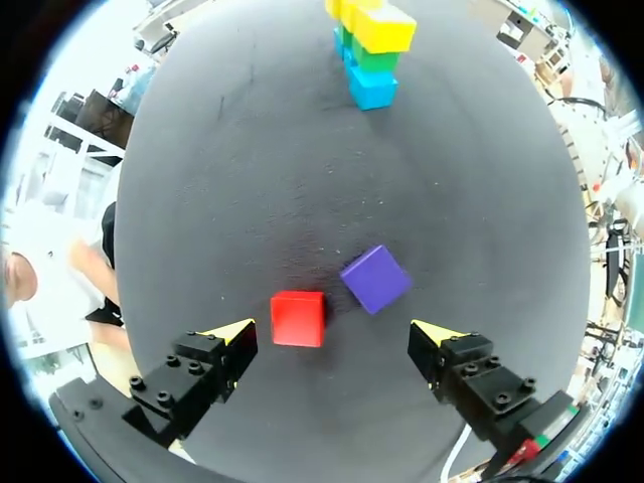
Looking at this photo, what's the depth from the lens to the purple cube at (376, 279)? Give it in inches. 4.7
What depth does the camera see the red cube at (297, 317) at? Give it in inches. 4.8
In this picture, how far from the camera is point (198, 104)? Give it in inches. 6.5
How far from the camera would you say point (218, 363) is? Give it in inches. 2.5
